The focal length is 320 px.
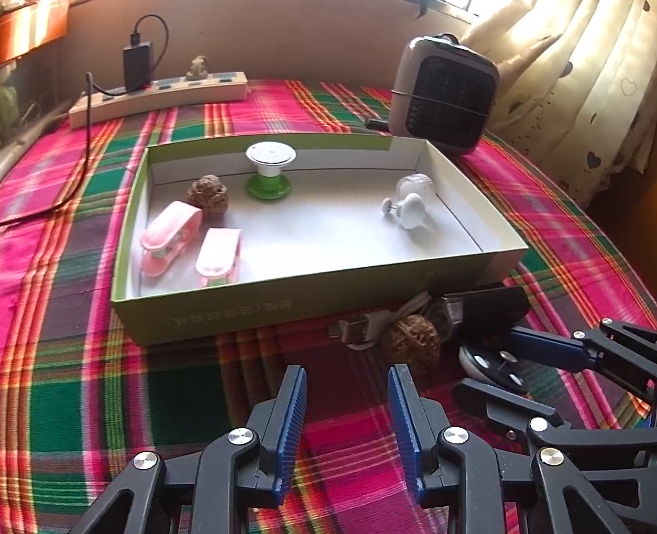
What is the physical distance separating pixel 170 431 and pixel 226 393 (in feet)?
0.10

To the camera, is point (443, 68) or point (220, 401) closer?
point (220, 401)

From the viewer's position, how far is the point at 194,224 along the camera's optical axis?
18.2 centimetres

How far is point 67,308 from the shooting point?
0.14m

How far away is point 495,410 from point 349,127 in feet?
1.08

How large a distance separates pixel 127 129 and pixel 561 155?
939mm

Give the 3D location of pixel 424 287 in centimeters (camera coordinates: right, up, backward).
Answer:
(5.4, -1.1, -17.6)

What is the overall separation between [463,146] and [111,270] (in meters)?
0.36

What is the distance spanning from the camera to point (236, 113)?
34.4cm

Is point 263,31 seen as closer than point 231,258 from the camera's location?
No

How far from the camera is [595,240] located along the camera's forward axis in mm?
310

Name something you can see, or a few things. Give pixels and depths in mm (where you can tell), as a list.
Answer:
- white USB cable (367,329)
- small heater (443,93): 295 mm
- shallow green-and-white box (294,297): 146 mm
- green-and-white spool (267,169): 214 mm
- plaid cloth (58,381)
- charger (137,66): 306 mm

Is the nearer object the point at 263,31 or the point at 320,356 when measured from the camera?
the point at 320,356

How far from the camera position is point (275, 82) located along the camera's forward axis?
0.47m

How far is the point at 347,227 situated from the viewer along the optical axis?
0.720ft

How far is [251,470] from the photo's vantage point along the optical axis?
0.07 metres

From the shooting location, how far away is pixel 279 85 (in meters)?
0.46

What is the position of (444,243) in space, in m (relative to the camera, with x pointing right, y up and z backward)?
(0.085, 0.018, -0.226)
